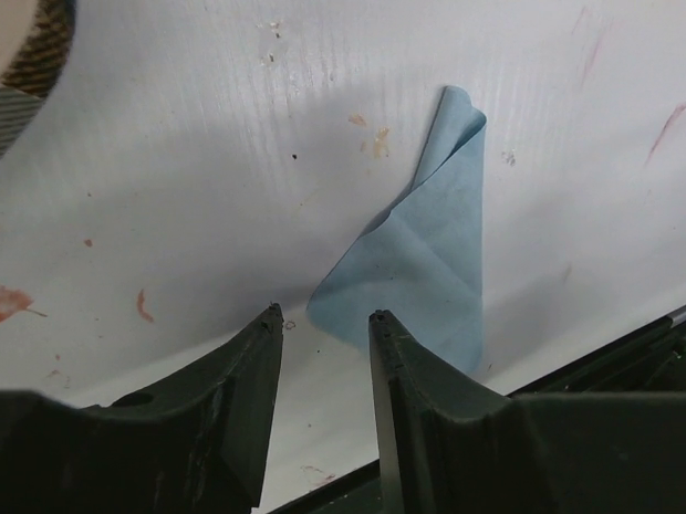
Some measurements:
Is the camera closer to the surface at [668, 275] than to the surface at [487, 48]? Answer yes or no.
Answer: no
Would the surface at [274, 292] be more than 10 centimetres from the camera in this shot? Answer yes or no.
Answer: yes
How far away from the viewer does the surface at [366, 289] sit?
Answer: 16.9 centimetres
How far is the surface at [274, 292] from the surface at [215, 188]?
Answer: 4.4 centimetres
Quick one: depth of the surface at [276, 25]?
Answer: 11.0 centimetres
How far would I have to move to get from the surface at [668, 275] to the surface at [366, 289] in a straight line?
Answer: 24.1 centimetres
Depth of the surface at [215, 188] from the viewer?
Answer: 12.4 centimetres
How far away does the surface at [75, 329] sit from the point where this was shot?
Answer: 12.6 centimetres
